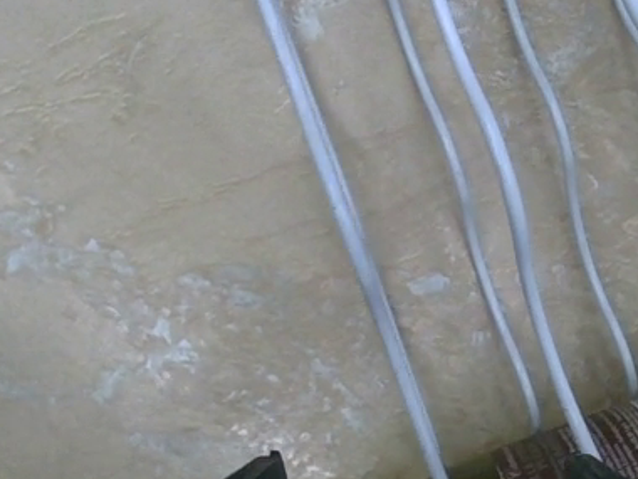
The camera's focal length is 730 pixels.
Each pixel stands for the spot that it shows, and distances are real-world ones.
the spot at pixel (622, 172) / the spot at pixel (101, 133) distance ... 0.19m.
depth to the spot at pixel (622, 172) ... 0.27m.
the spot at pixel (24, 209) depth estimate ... 0.28m.
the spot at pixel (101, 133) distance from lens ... 0.28m.
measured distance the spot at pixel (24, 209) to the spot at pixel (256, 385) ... 0.10m.
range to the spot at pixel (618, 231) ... 0.28m.
